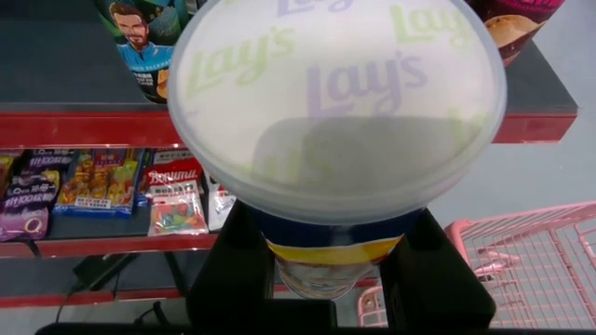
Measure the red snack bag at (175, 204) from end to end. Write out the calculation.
Real size ≈ 16.3 cm
Edges: (171, 162), (178, 232)
Size in pixels = √((178 - 171)² + (232 - 162)²) = 70 px
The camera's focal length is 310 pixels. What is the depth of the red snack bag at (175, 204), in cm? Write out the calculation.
Distance from the camera = focal length × real size / size in pixels = 310 × 16.3 / 70 = 72.2 cm
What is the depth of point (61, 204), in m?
0.665
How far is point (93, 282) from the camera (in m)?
0.952
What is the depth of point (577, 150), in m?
1.508
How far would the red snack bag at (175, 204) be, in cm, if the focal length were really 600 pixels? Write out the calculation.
Distance from the camera = focal length × real size / size in pixels = 600 × 16.3 / 70 = 139.7 cm
